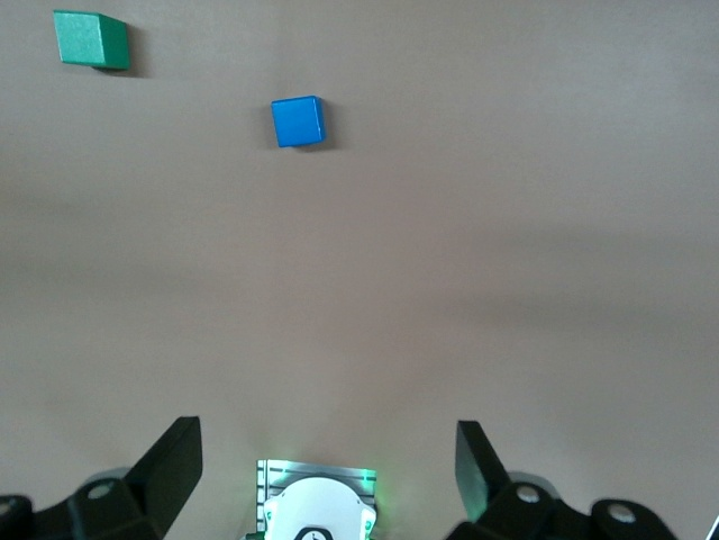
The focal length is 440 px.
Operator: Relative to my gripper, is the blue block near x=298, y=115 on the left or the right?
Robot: left
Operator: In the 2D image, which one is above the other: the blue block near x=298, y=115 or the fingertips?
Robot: the blue block near x=298, y=115
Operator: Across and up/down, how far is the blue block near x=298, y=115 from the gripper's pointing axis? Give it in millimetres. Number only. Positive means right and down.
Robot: [-57, -195]
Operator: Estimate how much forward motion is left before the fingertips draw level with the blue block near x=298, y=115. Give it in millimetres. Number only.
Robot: 343
